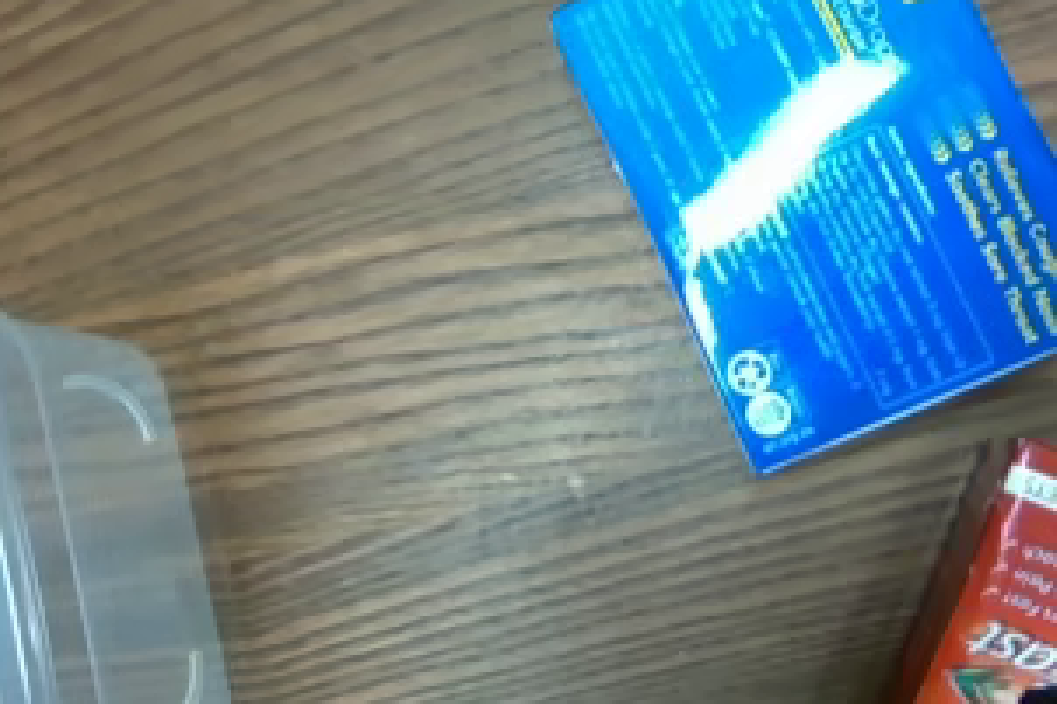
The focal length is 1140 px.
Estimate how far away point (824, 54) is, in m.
0.239
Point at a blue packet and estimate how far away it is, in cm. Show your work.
Position in the image: (887, 253)
Opposite edges: (658, 243), (1011, 81)
Size in the image = sqrt((1011 - 658)^2 + (243 - 81)^2) = 388 px
True size: about 7.7 cm
Distance = focal length * true size / size in the image = 1140 * 7.7 / 388 = 22.6 cm
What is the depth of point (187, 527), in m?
0.292
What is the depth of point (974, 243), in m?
0.229
